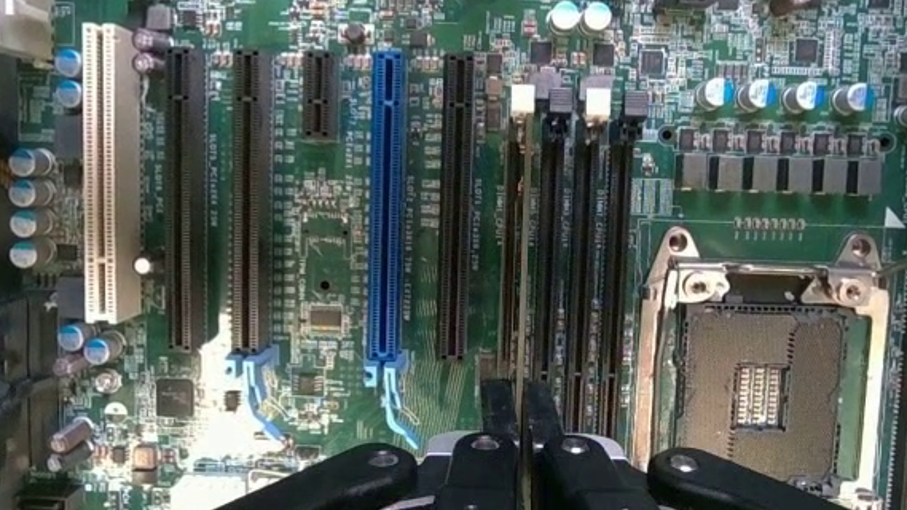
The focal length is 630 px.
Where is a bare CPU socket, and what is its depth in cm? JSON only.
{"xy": [759, 386], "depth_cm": 19.1}
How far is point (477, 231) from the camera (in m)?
0.19
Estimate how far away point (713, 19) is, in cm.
18.5
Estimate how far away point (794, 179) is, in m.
0.18
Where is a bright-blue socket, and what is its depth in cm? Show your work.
Position in the image: (386, 203)
Edge pixels: (384, 364), (390, 50)
Span in pixels = √((390 − 384)² + (364 − 50)²) = 314 px
Real span ≈ 9.0 cm
Distance from the camera = focal length × real span / span in pixels = 630 × 9.0 / 314 = 18.1 cm
